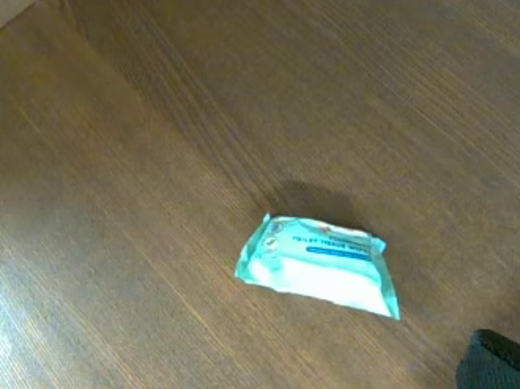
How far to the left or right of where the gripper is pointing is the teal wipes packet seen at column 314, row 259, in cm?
right 7.8 cm
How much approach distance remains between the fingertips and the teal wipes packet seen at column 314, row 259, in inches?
10.0 in
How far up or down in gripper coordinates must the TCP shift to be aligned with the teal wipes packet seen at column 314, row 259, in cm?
down 15.3 cm
